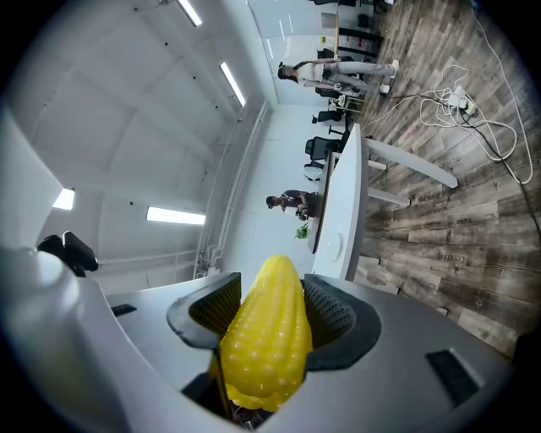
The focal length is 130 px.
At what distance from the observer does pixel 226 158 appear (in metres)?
3.719

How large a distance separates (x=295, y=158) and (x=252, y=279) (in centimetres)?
389.6

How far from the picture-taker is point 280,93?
129.24 inches

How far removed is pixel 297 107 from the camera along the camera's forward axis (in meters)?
3.819

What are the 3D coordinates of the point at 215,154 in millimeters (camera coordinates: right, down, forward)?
(-1803, -1902, 3757)

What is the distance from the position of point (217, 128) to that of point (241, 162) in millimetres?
1504

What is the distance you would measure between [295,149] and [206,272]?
14.799 feet

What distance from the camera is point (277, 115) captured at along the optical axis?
4029mm

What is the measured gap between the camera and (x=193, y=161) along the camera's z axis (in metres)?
3.043

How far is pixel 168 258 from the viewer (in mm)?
2637

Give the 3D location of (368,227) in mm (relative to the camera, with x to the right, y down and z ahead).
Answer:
(1371, 198, 1552)

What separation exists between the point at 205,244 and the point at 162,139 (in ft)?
9.590

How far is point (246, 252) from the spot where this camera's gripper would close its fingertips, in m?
3.913

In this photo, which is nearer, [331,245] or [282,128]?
[331,245]

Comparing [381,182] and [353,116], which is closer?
[381,182]

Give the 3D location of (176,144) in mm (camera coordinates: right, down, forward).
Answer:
(-2269, -1639, 2422)

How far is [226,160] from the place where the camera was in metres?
3.753

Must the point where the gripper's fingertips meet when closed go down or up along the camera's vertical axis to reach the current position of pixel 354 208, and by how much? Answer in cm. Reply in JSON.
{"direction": "up", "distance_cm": 7.0}

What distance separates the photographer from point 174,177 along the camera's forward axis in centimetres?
264.2

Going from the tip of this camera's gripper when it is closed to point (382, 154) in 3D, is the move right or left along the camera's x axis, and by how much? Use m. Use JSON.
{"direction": "right", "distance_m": 0.550}

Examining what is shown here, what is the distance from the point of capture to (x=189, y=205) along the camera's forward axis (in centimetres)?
327.9

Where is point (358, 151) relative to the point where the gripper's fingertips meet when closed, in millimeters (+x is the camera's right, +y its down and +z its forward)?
(369, -308, 337)

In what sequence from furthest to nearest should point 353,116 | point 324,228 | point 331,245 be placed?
point 353,116 > point 324,228 > point 331,245

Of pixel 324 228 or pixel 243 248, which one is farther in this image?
pixel 243 248

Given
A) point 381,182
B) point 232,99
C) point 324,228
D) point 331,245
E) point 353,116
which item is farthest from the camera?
point 232,99

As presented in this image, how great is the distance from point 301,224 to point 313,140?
6.904ft

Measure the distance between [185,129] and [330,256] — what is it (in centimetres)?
375.9
